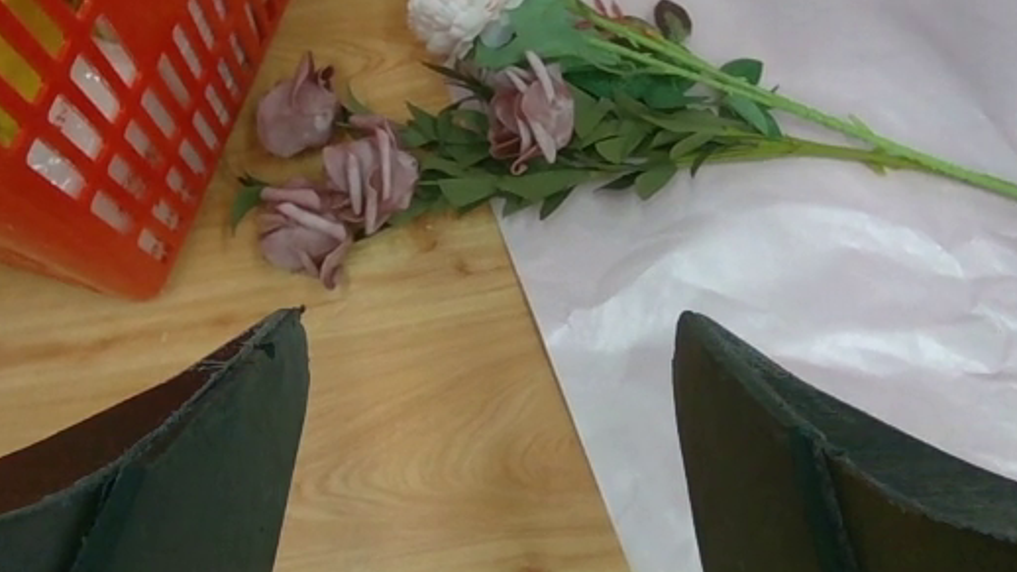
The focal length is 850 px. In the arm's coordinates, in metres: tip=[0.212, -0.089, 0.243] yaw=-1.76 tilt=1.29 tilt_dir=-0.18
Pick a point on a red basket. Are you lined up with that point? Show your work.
Red basket: pixel (4, 113)
Going straight down, the gripper lands at: (499, 480)
Offset right in the image ~ -0.138 m
Offset up in the image ~ 0.078 m
Image right, in the arm's axes = (cos(yaw), sin(yaw)) = (cos(-1.76), sin(-1.76)) = (-0.188, -0.982)
Image up, in the arm's axes = (-sin(yaw), cos(yaw)) = (0.982, -0.188)
Move = offset right * image right + offset up * image up = -0.138 * (-0.188, -0.982) + 0.078 * (0.982, -0.188) = (0.103, 0.121) m
New position = tip + move = (0.212, -0.089) + (0.103, 0.121) = (0.315, 0.032) m
Length of the move = sqrt(0.103**2 + 0.121**2) = 0.159 m
Lined up (within 0.02 m)? 0.159 >= 0.02, so no
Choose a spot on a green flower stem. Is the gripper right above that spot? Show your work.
Green flower stem: pixel (668, 61)
Going straight down, the gripper lands at: (499, 480)
Offset right in the image ~ 0.082 m
Offset up in the image ~ 0.197 m
Image right, in the arm's axes = (cos(yaw), sin(yaw)) = (cos(-1.76), sin(-1.76)) = (-0.188, -0.982)
Image up, in the arm's axes = (-sin(yaw), cos(yaw)) = (0.982, -0.188)
Move = offset right * image right + offset up * image up = 0.082 * (-0.188, -0.982) + 0.197 * (0.982, -0.188) = (0.178, -0.118) m
New position = tip + move = (0.212, -0.089) + (0.178, -0.118) = (0.390, -0.207) m
Length of the move = sqrt(0.178**2 + (-0.118)**2) = 0.214 m
Lined up (within 0.02 m)? 0.214 >= 0.02, so no
